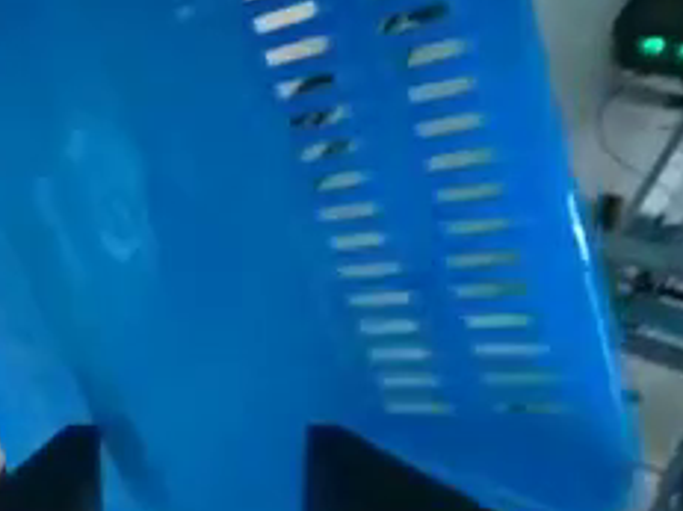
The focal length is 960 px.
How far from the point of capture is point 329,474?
0.318ft

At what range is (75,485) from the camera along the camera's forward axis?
0.287ft

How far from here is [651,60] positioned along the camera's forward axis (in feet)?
11.624

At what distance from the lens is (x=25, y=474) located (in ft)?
0.286

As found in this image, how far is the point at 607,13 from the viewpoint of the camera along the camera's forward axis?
3411mm

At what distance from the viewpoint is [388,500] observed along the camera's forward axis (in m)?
0.089
